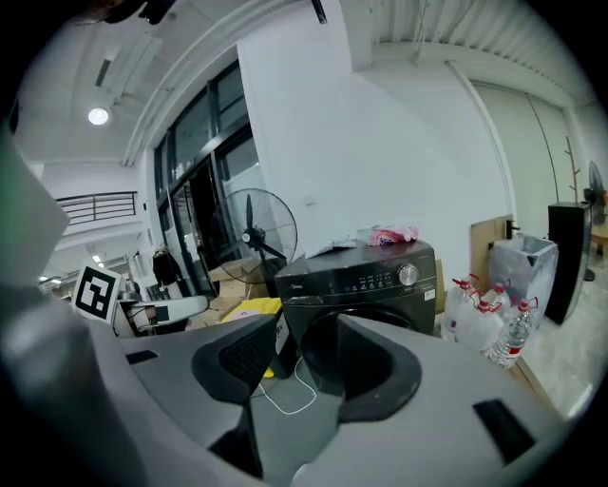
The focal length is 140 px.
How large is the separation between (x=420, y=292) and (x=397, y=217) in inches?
31.52

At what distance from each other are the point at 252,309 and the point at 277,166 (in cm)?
120.2

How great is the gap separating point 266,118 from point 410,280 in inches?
67.55

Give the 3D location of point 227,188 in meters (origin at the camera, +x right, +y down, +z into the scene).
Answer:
(-1.099, -0.795, 1.812)

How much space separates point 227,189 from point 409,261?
218.1 cm

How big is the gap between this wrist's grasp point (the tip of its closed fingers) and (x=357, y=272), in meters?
0.365

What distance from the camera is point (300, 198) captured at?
120.7 centimetres

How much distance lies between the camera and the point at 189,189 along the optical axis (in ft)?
6.635

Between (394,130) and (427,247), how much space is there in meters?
1.089

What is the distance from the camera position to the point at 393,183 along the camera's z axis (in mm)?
950

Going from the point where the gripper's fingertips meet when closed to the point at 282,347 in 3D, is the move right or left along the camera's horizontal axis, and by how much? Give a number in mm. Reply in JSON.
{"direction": "left", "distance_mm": 150}

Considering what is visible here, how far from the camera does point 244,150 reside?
5.407ft

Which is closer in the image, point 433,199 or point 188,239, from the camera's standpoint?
point 433,199

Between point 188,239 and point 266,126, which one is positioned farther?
point 188,239

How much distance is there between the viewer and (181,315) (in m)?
0.135

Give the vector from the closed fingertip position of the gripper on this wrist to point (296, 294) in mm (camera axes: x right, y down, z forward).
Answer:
(-26, 137, 428)

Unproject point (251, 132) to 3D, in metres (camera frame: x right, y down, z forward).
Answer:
(-0.713, -1.482, 1.547)

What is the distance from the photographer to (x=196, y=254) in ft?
7.484

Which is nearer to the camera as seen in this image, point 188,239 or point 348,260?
point 348,260

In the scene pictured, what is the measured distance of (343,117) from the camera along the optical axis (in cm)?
94.6

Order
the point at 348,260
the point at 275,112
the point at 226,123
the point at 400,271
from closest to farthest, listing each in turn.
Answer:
1. the point at 400,271
2. the point at 348,260
3. the point at 275,112
4. the point at 226,123

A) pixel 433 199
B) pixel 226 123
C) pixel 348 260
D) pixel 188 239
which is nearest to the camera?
pixel 348 260

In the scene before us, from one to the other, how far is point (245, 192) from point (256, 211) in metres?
0.174

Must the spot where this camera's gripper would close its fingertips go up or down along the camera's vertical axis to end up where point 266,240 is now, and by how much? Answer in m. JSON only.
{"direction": "up", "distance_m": 0.092}

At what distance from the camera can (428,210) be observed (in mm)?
900

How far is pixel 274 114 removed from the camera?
1104 millimetres

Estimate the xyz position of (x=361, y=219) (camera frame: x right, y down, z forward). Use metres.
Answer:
(0.445, -0.205, 1.087)
